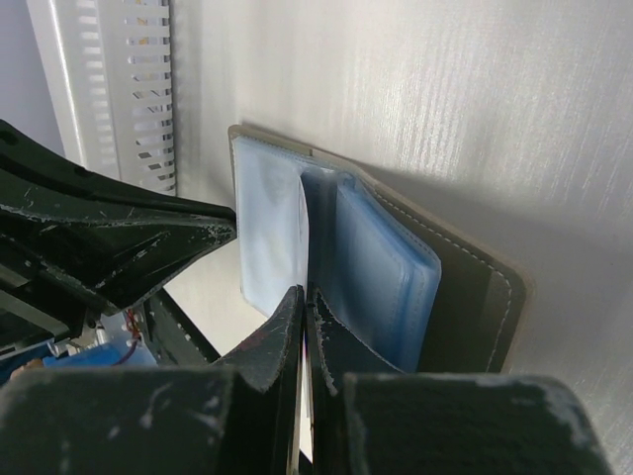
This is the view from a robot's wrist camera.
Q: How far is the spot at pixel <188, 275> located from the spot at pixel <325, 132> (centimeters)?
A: The straight-line distance between the spot at pixel <188, 275> and the spot at pixel <325, 132> is 21.5 cm.
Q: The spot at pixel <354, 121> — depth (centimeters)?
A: The spot at pixel <354, 121> lies at roughly 13.5 cm from the camera.
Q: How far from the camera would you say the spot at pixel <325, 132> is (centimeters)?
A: The distance from the camera to the spot at pixel <325, 132> is 14.7 cm.
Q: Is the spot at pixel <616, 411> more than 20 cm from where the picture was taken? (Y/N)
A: N.
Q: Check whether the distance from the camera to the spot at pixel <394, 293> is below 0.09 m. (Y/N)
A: N.
